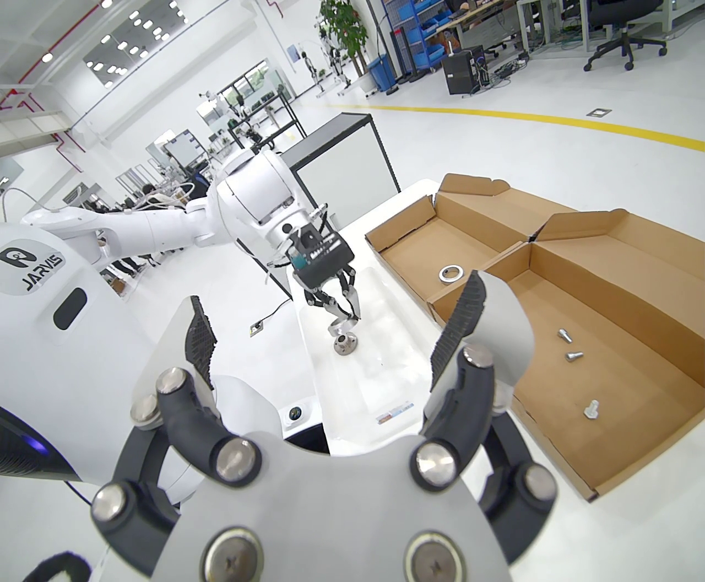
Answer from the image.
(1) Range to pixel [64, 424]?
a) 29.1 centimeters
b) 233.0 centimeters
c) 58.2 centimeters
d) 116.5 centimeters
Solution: a) 29.1 centimeters
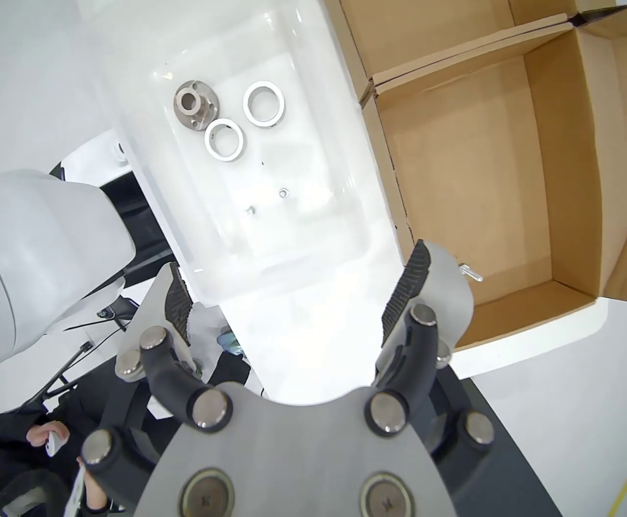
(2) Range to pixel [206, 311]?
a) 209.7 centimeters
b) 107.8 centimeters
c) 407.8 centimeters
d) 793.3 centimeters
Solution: b) 107.8 centimeters
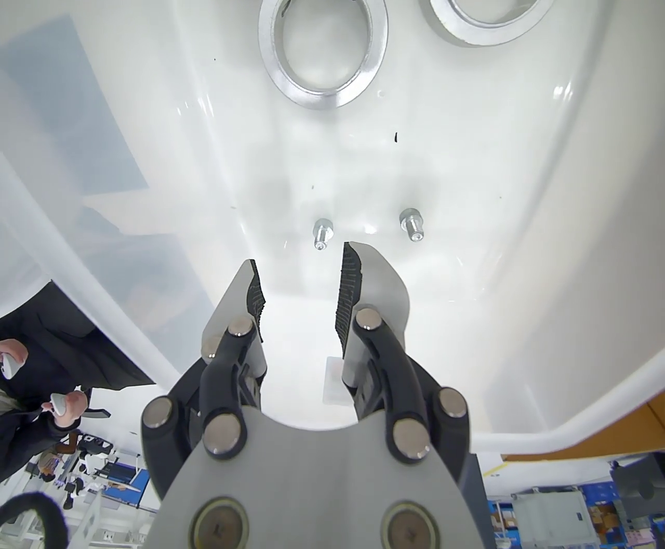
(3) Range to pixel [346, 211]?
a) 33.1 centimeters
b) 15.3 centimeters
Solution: b) 15.3 centimeters
